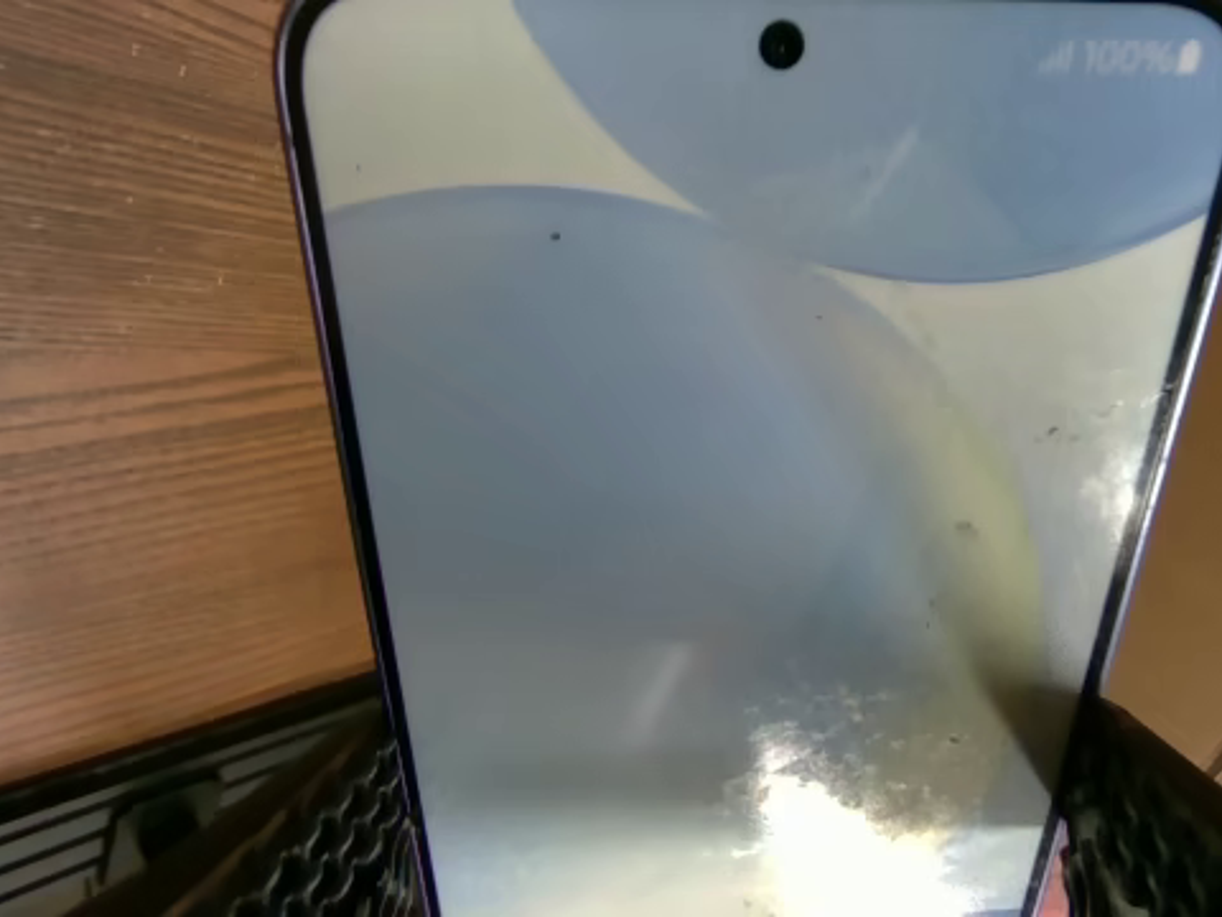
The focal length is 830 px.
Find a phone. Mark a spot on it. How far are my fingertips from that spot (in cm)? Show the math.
Where the fingertips would meet: pixel (696, 753), depth ≈ 9.5 cm
Phone: pixel (767, 255), depth ≈ 6.8 cm
Forward = object depth - fingertip depth = 6.8 - 9.5 = -2.7 cm
Right of the fingertips ≈ 0.6 cm
Down from the fingertips ≈ -5.1 cm
Distance = √(forward² + right² + down²) = √((-2.7)² + 0.6² + (-5.1)²) = 5.8 cm
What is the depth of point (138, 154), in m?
0.247
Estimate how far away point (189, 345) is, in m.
0.292
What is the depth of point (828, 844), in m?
0.094
